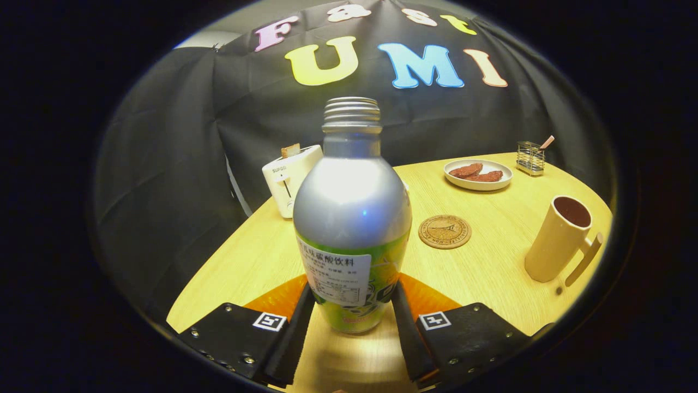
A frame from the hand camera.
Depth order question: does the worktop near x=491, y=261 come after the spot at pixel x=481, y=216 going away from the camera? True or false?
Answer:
False
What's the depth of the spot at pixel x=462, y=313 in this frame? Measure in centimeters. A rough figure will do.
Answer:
Around 6 centimeters
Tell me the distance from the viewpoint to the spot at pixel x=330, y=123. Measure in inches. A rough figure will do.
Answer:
Around 3 inches
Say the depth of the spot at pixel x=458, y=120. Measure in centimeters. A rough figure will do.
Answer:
Around 58 centimeters
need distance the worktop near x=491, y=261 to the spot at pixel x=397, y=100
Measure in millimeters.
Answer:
Around 674 millimeters
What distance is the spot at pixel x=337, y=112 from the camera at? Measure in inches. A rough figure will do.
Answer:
Around 3 inches
